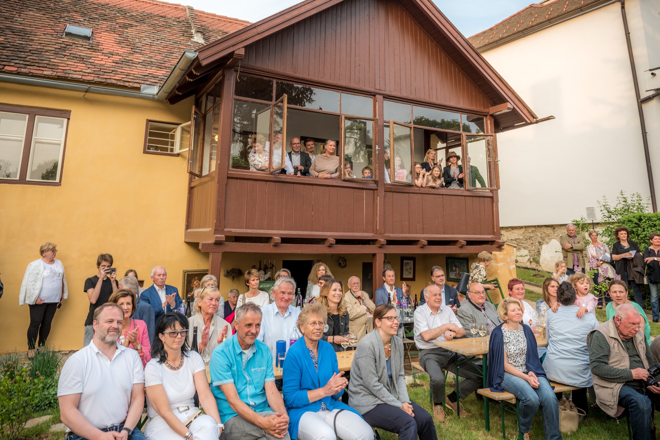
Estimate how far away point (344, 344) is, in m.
4.488
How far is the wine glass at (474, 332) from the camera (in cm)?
532.4
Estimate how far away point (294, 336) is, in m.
4.414
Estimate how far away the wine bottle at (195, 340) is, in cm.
420.3
